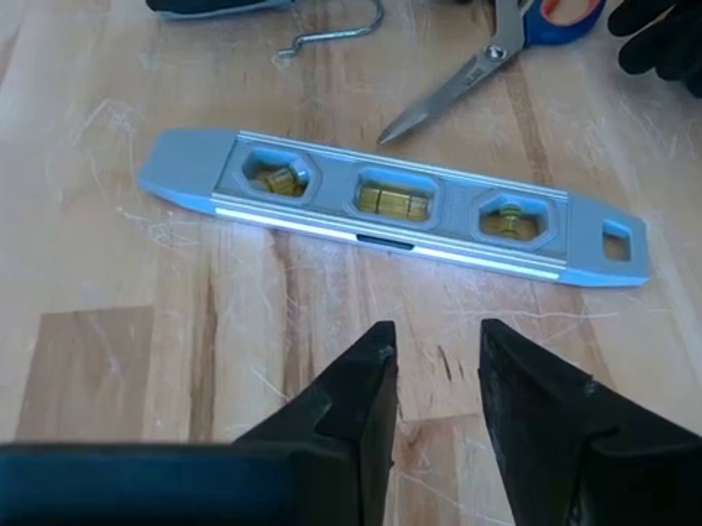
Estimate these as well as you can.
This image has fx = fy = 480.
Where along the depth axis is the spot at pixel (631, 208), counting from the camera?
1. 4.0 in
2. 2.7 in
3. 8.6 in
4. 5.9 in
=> 3
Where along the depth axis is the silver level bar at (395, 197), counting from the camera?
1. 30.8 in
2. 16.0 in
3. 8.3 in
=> 3
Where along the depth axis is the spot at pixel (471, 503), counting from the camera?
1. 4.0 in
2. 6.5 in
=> 2
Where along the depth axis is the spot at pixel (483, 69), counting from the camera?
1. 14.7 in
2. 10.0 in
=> 2
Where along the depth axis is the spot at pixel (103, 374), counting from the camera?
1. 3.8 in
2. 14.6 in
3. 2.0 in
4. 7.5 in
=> 4
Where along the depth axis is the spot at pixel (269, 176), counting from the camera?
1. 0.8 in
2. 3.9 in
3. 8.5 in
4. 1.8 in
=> 3
